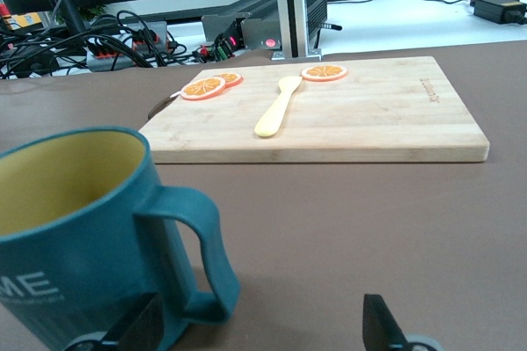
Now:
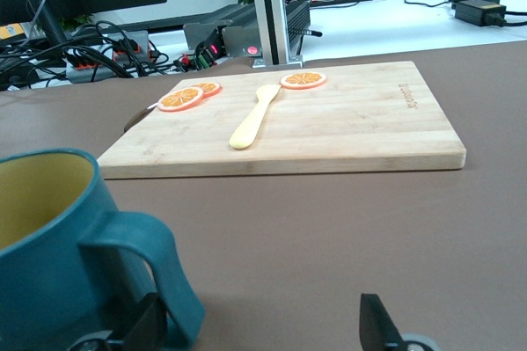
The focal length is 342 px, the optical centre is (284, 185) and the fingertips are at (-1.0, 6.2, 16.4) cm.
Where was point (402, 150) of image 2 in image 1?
[426, 142]
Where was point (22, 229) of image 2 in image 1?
[70, 202]
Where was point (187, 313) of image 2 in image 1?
[229, 286]
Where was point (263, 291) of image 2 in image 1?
[292, 272]
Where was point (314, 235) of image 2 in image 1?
[339, 221]
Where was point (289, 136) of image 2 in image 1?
[313, 126]
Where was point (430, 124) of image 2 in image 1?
[453, 118]
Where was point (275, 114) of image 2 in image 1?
[298, 105]
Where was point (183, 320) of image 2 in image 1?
[223, 294]
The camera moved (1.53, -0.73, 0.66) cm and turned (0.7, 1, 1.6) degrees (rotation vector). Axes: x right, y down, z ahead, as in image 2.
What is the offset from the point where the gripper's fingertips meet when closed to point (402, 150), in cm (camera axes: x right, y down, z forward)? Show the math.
Match in image 1: (426, 142)
Lens distortion: small
Without the rotation = (426, 142) rotated by (-0.7, -1, -1.6) degrees = (418, 143)
Disparity in x = 418 - 402 = 16 px
Pixels from centre = 418 - 284 = 134 px
Depth = (focal length * move right - pixels from centre * move ahead) / disparity = (342 * 1.53 - 134 * 0.66) / 16 = (523.26 - 88.44) / 16 = 434.82 / 16 = 27.2 cm
Right of the camera = (x - centre x) * depth / focal length = (402 - 284) * 27.2 / 342 = 9.4 cm
Down from the camera = (y - centre y) * depth / focal length = (150 - 185) * 27.2 / 342 = -2.8 cm
Offset = (right, down, depth) - fingertips = (9.4, -2.8, 27.2) - (-1.0, 6.2, 16.4) = (10.4, -9.0, 10.8) cm
Between the fingers? no
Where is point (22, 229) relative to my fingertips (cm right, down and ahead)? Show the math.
Match in image 1: (70, 202)
Lens distortion: small
Without the rotation = (70, 202) rotated by (-0.7, -1, -1.6) degrees = (62, 213)
Disparity in x = 62 - 22 = 40 px
Pixels from centre = 62 - 284 = -222 px
Depth = (focal length * move right - pixels from centre * move ahead) / disparity = (342 * 1.53 - (-222) * 0.66) / 40 = (523.26 - (-146.52)) / 40 = 669.78 / 40 = 16.7 cm
Right of the camera = (x - centre x) * depth / focal length = (22 - 284) * 16.7 / 342 = -12.8 cm
Down from the camera = (y - centre y) * depth / focal length = (229 - 185) * 16.7 / 342 = 2.1 cm
Offset = (right, down, depth) - fingertips = (-12.8, 2.1, 16.7) - (-1.0, 6.2, 16.4) = (-11.8, -4.1, 0.3) cm
Between the fingers? no
